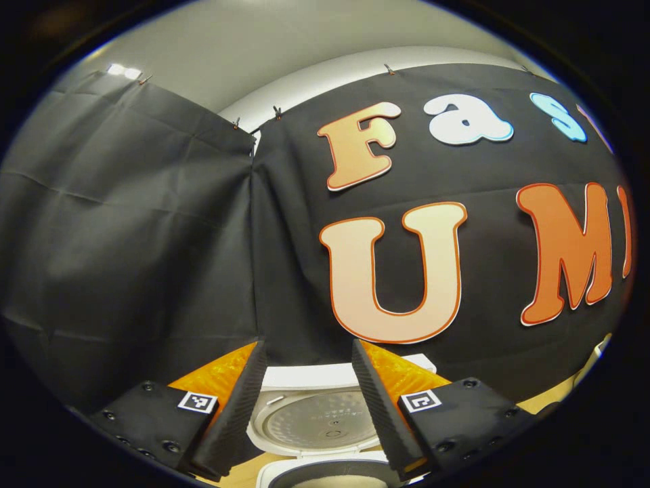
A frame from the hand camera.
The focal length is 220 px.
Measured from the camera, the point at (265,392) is 16.6 centimetres away.
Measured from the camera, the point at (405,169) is 47.2 centimetres away.
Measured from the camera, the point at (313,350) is 54.6 centimetres away.
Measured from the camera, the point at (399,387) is 7.8 centimetres away.
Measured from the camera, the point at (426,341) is 37.9 centimetres away.
